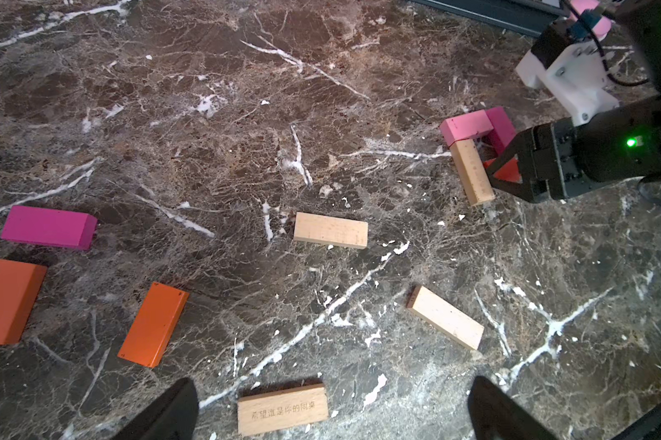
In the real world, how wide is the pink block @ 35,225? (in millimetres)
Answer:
The width across the pink block @ 35,225 works out to 30 mm.
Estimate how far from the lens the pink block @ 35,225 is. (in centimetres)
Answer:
The pink block @ 35,225 appears at a camera distance of 24.0 cm.
